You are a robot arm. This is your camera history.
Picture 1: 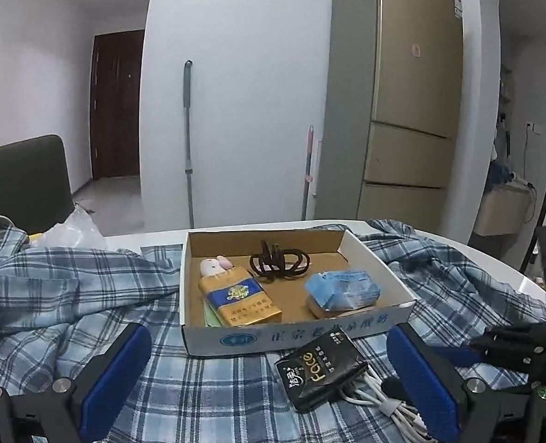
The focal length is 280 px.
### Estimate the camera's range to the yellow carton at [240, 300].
26.8 centimetres

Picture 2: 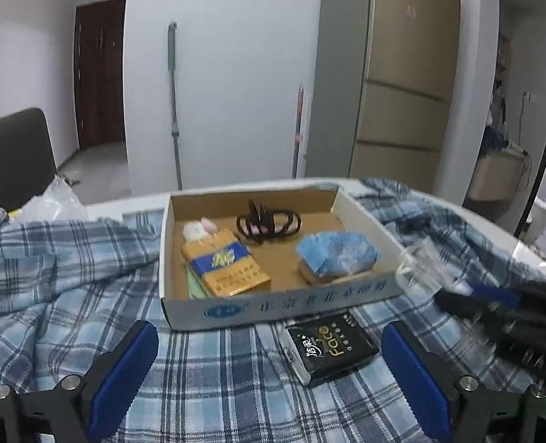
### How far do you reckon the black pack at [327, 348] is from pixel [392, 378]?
6.6 centimetres

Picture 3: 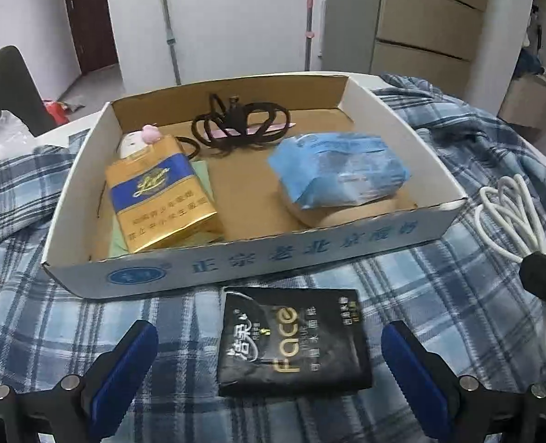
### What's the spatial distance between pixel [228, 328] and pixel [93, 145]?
17.3 centimetres

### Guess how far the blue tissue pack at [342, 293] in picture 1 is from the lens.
27.2 centimetres

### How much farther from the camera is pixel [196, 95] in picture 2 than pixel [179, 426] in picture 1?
107.0 centimetres

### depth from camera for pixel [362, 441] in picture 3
9.4 centimetres

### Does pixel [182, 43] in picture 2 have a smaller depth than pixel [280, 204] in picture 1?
Yes

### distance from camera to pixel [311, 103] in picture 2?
141.6 centimetres

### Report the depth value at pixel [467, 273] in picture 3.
15.6 centimetres

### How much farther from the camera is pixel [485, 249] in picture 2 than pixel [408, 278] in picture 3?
15.2 centimetres

